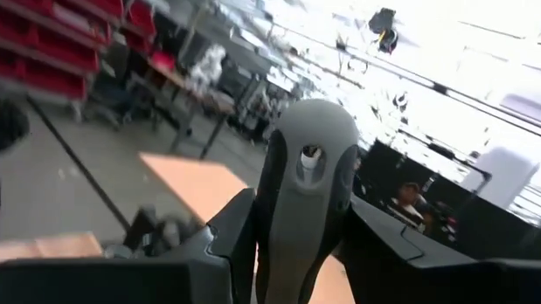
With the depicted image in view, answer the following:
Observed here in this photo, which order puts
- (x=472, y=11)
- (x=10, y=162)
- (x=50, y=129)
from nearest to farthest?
(x=10, y=162) < (x=50, y=129) < (x=472, y=11)

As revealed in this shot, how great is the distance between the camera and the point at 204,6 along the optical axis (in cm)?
463.7

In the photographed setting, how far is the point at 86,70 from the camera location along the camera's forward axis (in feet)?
9.73

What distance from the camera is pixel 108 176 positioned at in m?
2.56

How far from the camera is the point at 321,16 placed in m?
4.06

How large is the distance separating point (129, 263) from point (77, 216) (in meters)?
2.39

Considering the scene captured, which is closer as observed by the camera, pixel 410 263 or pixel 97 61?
pixel 410 263

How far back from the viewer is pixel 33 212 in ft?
5.85

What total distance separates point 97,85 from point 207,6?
2.34m

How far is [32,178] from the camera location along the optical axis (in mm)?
2039

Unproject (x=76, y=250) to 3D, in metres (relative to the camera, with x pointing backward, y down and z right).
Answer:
(-0.738, 0.261, -0.515)

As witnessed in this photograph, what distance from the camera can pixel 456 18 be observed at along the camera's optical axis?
325.3cm

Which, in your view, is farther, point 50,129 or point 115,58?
point 115,58

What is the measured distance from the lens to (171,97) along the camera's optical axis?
3.66 meters

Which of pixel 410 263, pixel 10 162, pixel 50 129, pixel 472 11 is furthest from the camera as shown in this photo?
pixel 472 11

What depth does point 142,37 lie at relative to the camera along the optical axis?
397.8 cm

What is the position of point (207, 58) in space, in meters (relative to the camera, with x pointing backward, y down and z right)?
(-3.202, -1.063, -0.719)

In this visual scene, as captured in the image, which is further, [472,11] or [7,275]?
[472,11]

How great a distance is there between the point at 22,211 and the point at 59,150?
931 millimetres

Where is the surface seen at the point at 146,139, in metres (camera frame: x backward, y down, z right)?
(-3.780, -0.171, -1.674)

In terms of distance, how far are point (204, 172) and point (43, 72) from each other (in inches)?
89.82

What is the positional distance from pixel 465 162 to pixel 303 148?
4.03m

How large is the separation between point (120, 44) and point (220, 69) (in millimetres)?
1274
